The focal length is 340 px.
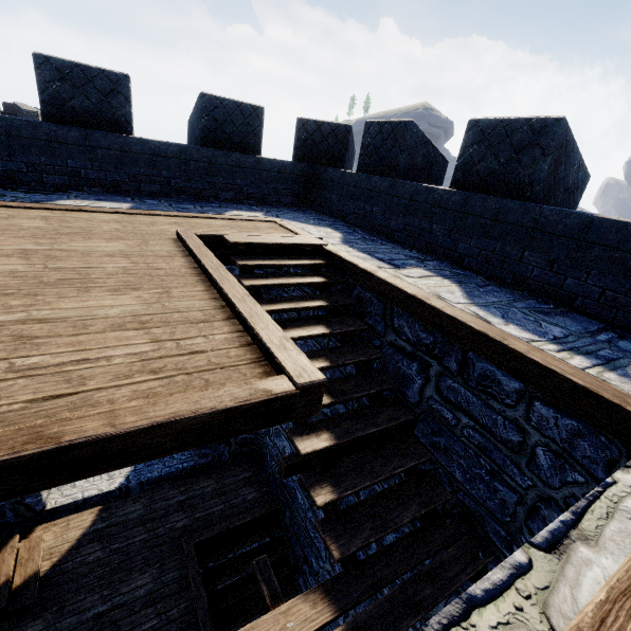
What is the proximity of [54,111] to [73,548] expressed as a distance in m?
7.76

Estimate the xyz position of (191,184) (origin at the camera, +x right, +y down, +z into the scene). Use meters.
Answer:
(-2.56, -2.69, 6.95)

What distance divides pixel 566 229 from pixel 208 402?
419 cm

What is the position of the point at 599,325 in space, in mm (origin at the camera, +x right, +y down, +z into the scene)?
(2939, 103, 3502)

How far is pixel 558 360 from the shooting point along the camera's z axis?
250 cm

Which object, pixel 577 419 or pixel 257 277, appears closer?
pixel 577 419

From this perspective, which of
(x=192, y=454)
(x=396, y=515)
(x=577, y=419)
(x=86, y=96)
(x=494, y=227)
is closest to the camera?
(x=577, y=419)

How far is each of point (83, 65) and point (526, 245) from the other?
741cm

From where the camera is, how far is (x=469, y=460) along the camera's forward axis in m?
3.41

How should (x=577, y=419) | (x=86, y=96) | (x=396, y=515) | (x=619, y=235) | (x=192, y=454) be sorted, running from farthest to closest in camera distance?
(x=192, y=454), (x=86, y=96), (x=619, y=235), (x=396, y=515), (x=577, y=419)

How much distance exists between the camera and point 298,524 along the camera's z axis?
7.16 meters

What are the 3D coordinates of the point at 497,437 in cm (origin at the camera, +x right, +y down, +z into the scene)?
(168, 113, 313)

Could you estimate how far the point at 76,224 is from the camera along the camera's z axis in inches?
158

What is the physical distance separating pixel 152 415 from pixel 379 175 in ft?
20.9

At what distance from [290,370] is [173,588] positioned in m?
6.55

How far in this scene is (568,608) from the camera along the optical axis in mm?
1018

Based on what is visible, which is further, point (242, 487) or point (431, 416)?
point (242, 487)

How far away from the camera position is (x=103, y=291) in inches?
98.4

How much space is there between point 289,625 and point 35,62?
26.4 ft

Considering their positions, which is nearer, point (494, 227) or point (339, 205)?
point (494, 227)

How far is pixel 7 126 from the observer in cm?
531

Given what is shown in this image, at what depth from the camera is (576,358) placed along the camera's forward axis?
267cm

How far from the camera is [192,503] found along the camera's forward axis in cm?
738
